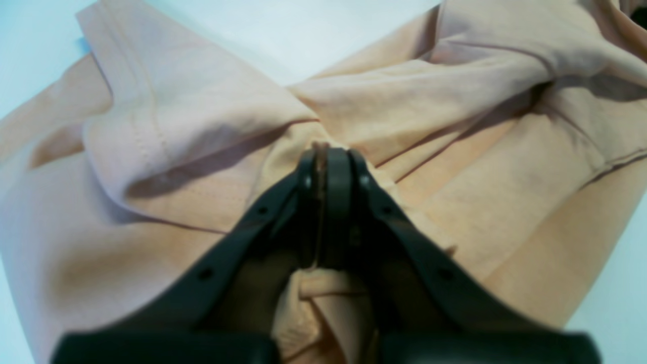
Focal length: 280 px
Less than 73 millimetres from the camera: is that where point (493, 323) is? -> yes
